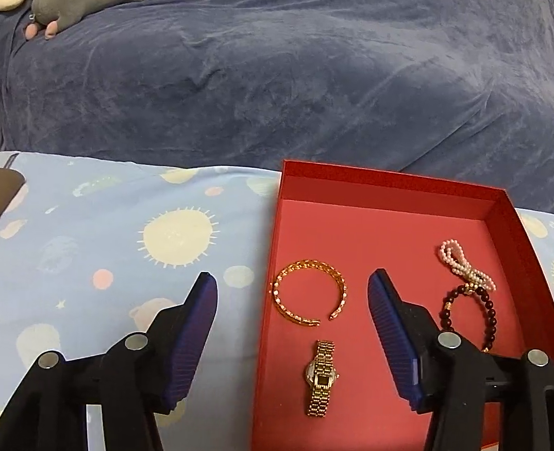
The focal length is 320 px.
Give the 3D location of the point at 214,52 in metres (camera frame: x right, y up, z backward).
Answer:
(-0.146, 0.384, -0.633)

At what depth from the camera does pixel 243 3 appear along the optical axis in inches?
31.82

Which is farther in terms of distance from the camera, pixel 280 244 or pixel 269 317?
pixel 280 244

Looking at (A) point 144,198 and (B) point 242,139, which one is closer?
(A) point 144,198

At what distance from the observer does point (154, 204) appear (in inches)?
11.51

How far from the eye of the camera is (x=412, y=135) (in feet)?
2.24

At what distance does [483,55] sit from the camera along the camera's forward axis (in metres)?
0.73

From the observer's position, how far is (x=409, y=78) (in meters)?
0.62

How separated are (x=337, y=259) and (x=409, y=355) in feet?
0.65

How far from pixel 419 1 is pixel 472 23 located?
0.21 meters

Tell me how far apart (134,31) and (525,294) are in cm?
90.4

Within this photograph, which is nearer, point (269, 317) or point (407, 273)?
point (269, 317)

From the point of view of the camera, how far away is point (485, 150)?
68.1 cm

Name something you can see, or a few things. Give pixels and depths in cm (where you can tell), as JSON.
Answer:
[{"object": "gold open bangle", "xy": [311, 299]}, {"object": "gold watch", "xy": [322, 376], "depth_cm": 19.9}, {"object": "blue blanket", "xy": [292, 32], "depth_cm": 65.5}, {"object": "pink pearl string", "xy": [464, 262]}, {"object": "red tray", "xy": [387, 186], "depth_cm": 28.9}, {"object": "dark bead bracelet", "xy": [473, 313]}]

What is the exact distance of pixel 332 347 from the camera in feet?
0.70

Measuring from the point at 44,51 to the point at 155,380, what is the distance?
98.6 cm

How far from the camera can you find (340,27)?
0.70 m

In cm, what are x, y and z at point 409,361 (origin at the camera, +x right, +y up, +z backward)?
(3.4, -3.7, -7.3)
